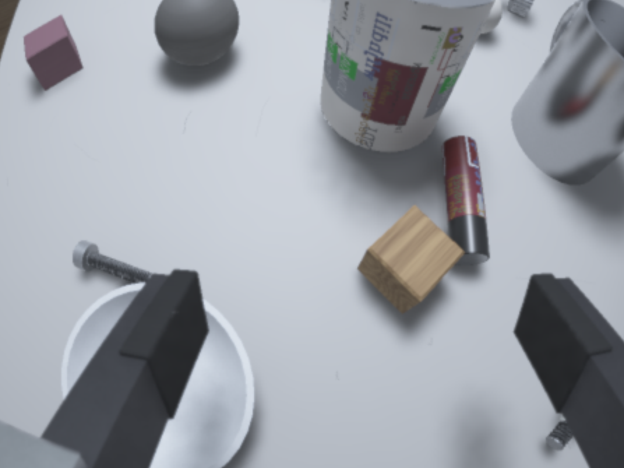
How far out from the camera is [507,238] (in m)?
0.199

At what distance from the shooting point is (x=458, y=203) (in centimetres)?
18.6

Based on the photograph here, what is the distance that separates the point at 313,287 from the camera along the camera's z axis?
186 millimetres

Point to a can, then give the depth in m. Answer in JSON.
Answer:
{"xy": [399, 31], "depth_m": 0.132}

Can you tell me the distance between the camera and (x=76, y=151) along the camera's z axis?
208 mm

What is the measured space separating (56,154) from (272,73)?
154 mm

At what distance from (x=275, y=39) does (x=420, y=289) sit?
200mm

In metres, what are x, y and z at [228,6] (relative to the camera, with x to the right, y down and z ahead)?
(-0.053, -0.135, 0.199)

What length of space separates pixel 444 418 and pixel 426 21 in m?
0.175

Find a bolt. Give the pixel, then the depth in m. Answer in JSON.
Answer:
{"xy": [92, 259], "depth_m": 0.173}

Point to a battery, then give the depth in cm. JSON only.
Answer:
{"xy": [465, 200], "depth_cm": 18.4}

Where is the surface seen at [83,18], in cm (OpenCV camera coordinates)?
(-20.6, -18.0, 25.7)

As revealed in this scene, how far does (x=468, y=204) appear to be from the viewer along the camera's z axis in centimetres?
18.3

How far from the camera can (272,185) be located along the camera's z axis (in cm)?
20.5

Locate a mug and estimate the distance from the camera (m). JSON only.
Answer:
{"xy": [595, 91], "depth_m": 0.151}

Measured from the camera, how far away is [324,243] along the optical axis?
19.4 cm

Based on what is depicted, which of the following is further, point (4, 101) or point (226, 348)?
point (4, 101)

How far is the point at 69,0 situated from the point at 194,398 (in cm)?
36.2

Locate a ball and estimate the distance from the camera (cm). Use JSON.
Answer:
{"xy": [196, 23], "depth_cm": 19.1}

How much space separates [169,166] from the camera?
207 millimetres

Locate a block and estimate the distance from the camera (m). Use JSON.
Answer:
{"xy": [409, 260], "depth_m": 0.159}
